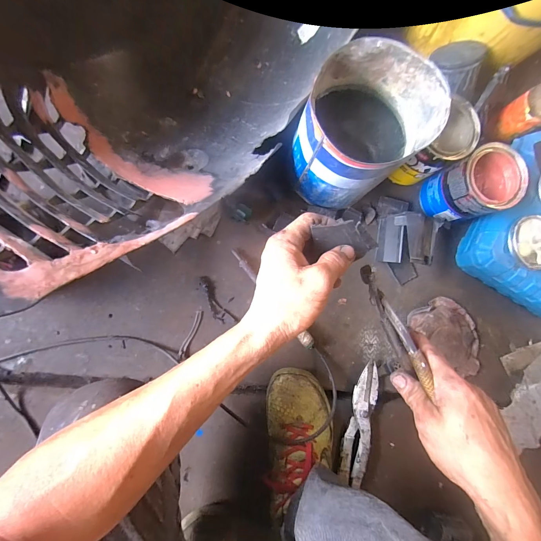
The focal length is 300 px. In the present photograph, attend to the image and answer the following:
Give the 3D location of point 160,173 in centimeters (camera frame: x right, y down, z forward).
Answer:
(-15.5, -13.7, 42.5)

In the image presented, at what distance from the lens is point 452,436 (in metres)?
0.247

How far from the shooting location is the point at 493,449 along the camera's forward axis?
0.236 metres

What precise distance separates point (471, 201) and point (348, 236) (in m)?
0.322

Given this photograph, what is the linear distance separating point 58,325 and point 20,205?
0.790ft

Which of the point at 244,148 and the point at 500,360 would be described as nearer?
the point at 244,148

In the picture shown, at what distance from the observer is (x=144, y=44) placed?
470 mm

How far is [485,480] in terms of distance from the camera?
229 mm

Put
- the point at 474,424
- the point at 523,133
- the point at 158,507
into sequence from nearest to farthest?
the point at 474,424 → the point at 158,507 → the point at 523,133

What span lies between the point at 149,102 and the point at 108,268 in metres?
0.279

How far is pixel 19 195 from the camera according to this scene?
12.18 inches

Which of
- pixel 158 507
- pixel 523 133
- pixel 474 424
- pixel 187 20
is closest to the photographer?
pixel 474 424

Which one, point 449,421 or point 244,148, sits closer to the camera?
point 449,421

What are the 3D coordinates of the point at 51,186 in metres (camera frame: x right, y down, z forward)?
(-0.249, -0.095, 0.342)

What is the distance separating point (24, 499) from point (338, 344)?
1.451 feet

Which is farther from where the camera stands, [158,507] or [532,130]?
[532,130]

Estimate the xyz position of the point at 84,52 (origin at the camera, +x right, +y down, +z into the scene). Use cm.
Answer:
(-25.7, -30.0, 41.5)

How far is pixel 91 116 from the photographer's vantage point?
1.437 ft

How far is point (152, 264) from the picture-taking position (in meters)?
0.493

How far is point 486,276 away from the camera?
53.1 centimetres

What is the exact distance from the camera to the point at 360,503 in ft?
1.001

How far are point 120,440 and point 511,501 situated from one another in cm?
28.6

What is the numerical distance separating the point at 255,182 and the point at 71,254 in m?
0.317
